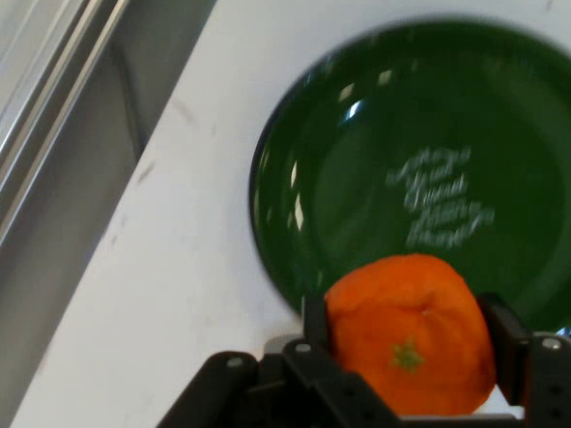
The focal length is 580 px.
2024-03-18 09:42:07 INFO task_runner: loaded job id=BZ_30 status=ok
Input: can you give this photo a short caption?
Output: gripper with fruit by a plate
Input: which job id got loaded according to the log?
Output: BZ_30
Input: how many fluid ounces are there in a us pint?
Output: 16 fluid ounces
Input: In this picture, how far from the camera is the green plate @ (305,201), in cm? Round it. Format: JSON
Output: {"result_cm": 39}
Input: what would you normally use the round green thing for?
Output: serving food
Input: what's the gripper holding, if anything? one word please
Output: orange
